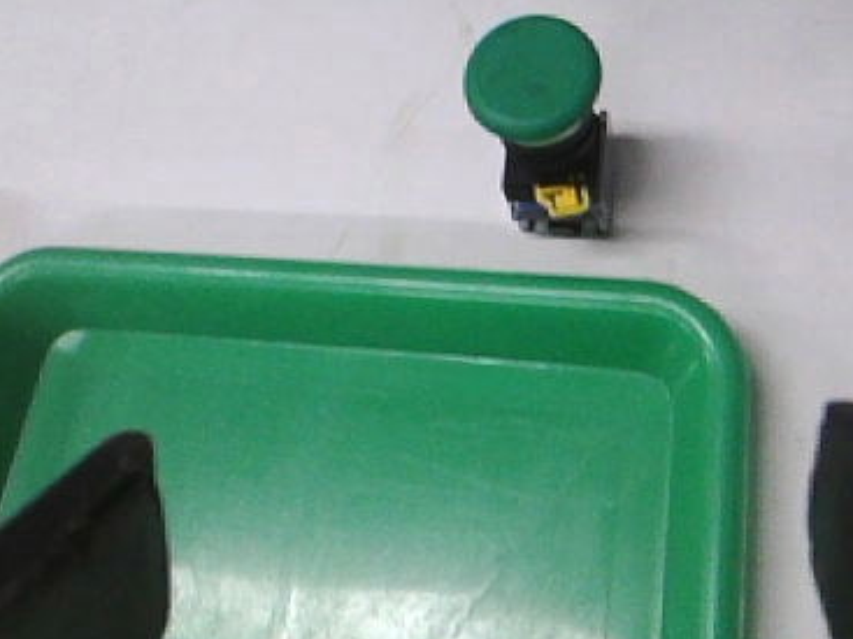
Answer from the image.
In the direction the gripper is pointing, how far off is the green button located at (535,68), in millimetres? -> About 204 millimetres
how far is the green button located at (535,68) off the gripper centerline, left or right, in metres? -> Right by 0.012 metres
